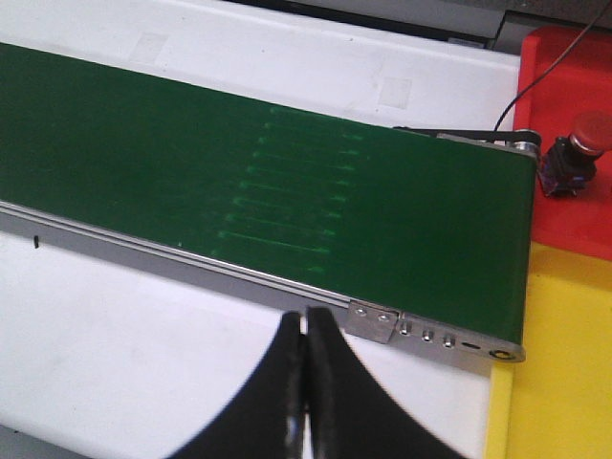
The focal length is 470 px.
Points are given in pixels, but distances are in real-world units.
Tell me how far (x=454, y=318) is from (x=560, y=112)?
0.290 m

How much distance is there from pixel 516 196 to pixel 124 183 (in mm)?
292

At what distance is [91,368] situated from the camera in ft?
1.190

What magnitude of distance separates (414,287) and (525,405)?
4.96 inches

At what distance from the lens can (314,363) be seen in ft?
0.290

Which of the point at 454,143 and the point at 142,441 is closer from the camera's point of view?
the point at 142,441

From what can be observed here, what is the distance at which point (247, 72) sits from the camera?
514mm

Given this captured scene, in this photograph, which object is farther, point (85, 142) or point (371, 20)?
point (371, 20)

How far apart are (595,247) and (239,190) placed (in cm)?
27.7

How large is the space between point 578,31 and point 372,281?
1.181 feet

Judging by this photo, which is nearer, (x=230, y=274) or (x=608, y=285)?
(x=230, y=274)

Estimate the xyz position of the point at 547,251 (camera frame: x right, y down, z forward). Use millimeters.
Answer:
(192, 26, 373)

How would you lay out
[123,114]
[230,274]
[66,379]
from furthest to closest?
[123,114]
[66,379]
[230,274]

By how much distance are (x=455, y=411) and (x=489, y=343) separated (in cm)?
7.4

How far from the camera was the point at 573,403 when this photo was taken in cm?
34.2

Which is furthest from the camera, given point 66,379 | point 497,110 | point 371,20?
point 371,20

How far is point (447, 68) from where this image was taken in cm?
50.8

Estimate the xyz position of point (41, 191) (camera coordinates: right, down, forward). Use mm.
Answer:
(-196, -20, 356)

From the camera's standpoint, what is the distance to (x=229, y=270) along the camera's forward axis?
331 millimetres

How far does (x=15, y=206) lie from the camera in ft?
1.149

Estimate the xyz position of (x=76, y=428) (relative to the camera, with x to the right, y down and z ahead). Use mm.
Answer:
(-164, 152, 343)

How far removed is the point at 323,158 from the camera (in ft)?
1.206

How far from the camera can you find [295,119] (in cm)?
38.6
